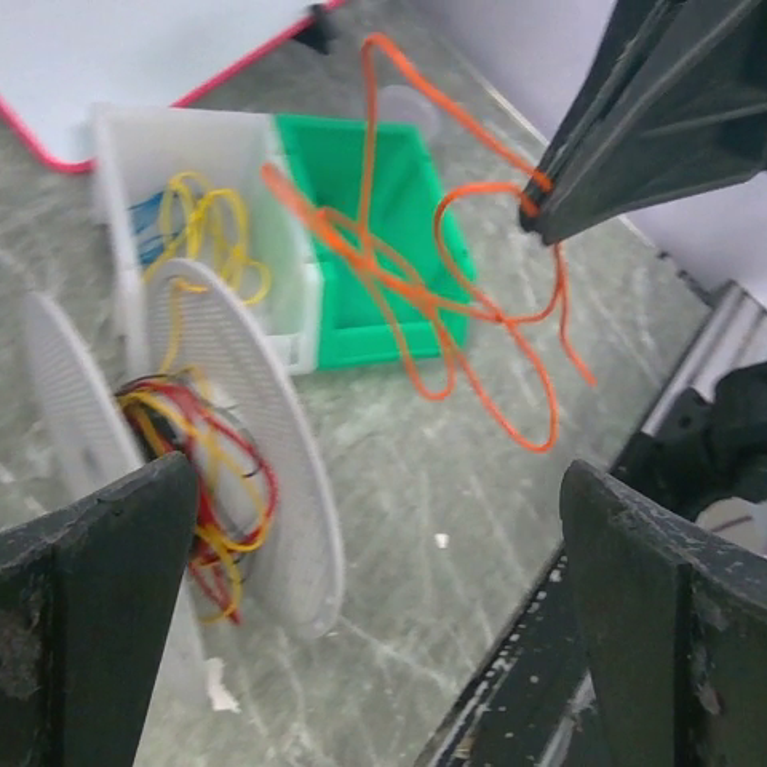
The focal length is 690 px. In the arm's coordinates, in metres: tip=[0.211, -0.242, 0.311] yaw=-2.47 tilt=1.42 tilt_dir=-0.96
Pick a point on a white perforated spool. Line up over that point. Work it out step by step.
White perforated spool: pixel (294, 584)
Going straight down, the gripper lands at: (178, 656)
Gap right in the image ≈ 0.033 m
Gap up in the image ≈ 0.019 m
Image right, in the arm's axes = (cos(yaw), sin(yaw)) = (cos(-2.47), sin(-2.47)) = (-0.783, -0.622)
Image up, in the arm's axes = (-sin(yaw), cos(yaw)) = (0.622, -0.783)
Move = gap right × image right + gap up × image up = 0.033 × (-0.783, -0.622) + 0.019 × (0.622, -0.783) = (-0.014, -0.035) m
Target = tip + move = (0.211, -0.242) + (-0.014, -0.035) = (0.197, -0.277) m
Length of the move = √((-0.014)² + (-0.035)²) = 0.038 m
Already lined up (within 0.02 m)? 0.038 ≥ 0.02, so no
